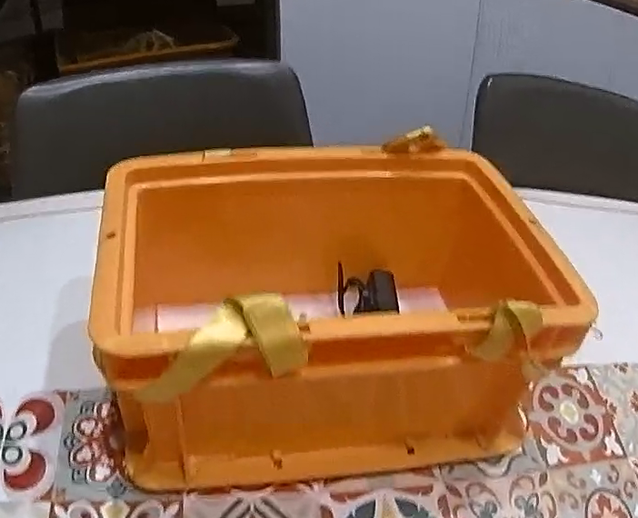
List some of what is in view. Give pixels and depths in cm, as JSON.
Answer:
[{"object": "orange crate", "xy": [333, 410], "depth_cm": 32.7}]

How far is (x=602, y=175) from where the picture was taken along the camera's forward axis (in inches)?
29.98

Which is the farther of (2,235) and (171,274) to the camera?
(2,235)

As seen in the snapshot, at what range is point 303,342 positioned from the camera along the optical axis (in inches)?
10.35

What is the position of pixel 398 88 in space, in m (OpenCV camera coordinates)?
(0.168, -0.332, 1.058)

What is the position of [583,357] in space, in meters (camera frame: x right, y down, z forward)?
(0.259, 0.078, 0.492)

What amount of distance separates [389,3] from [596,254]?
574mm

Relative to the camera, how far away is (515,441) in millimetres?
387

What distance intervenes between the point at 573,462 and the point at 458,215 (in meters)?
0.217

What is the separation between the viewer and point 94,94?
0.633 metres

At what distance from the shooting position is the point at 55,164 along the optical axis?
0.636 meters

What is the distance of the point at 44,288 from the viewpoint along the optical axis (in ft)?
1.594

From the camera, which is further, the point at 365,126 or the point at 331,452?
the point at 365,126

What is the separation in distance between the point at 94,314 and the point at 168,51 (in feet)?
2.981

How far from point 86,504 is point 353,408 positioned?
188 millimetres

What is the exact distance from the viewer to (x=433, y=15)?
38.49 inches

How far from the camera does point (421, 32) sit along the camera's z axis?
0.994 metres

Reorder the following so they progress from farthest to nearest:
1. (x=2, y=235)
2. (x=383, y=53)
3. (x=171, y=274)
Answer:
(x=383, y=53), (x=2, y=235), (x=171, y=274)
